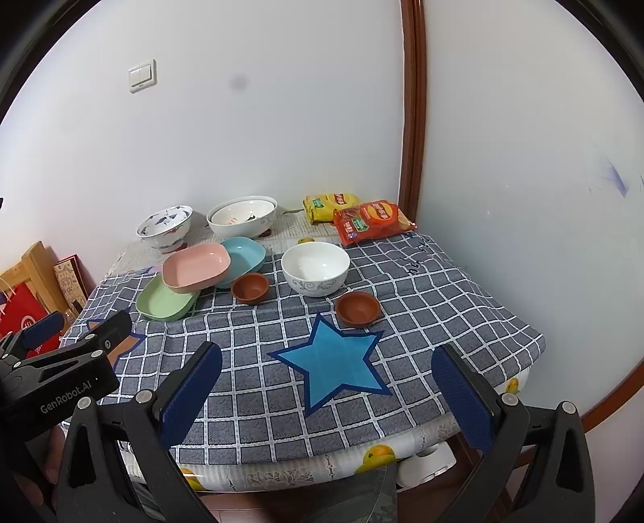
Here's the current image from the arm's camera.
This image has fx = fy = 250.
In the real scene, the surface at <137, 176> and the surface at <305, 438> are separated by 815 mm, point to point.
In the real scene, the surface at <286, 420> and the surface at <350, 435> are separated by 82 mm, point to point.
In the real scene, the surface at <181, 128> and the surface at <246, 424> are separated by 737 mm, point to point.
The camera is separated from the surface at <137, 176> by 556 mm.
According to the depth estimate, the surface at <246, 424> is 262 mm from the camera.
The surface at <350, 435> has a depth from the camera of 253 mm.
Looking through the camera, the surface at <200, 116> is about 528 mm away.
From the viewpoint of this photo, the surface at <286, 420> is 270 mm away.
